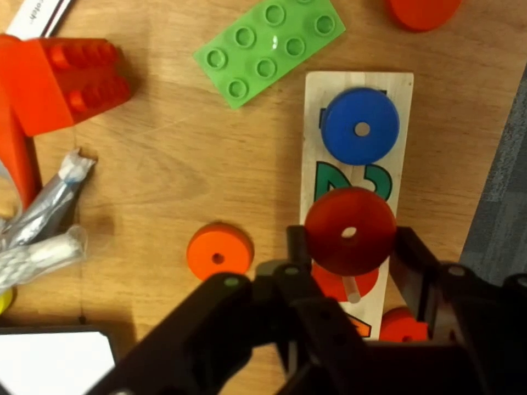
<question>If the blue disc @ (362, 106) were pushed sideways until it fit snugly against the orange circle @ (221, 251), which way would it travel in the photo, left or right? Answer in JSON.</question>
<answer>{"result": "left"}</answer>
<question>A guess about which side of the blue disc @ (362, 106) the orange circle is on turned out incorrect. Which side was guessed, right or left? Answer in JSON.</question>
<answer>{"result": "right"}</answer>
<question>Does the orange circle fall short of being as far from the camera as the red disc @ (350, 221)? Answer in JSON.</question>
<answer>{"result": "no"}</answer>
